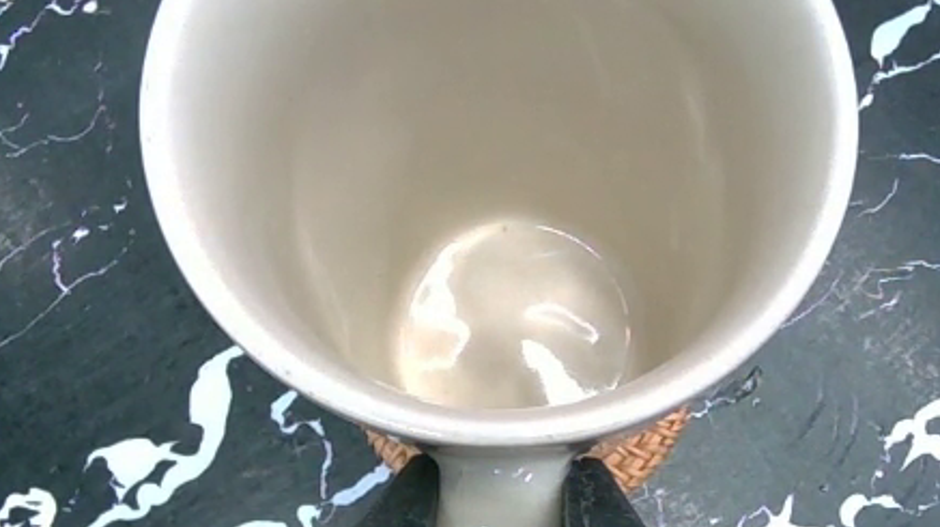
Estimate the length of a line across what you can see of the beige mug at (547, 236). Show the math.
Physical size ≈ 8.1 cm
Edge pixels: (285, 380), (851, 70)
Apparent size = sqrt((851 - 285)^2 + (380 - 70)^2) = 645 px
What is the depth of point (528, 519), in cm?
12.4
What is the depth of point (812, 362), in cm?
26.8
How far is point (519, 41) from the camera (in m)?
0.154
